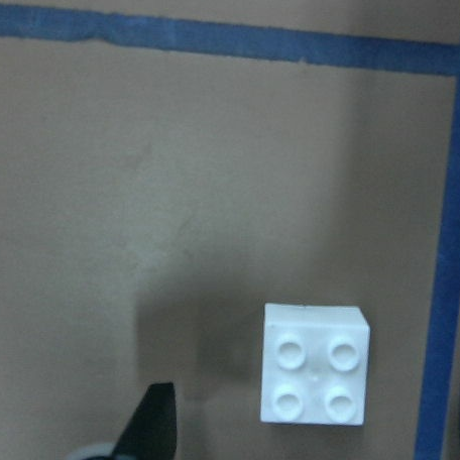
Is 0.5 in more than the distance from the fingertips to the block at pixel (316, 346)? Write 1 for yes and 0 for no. 0
